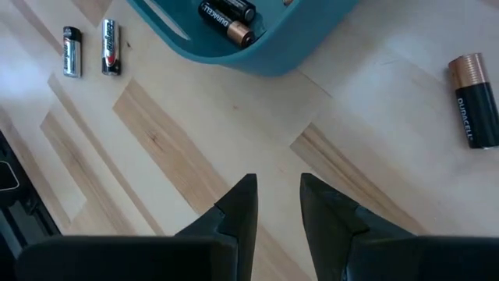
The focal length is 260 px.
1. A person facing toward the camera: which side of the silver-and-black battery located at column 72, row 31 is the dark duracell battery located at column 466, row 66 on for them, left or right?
Left
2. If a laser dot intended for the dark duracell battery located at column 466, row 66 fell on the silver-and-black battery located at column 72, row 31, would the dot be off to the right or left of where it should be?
Left
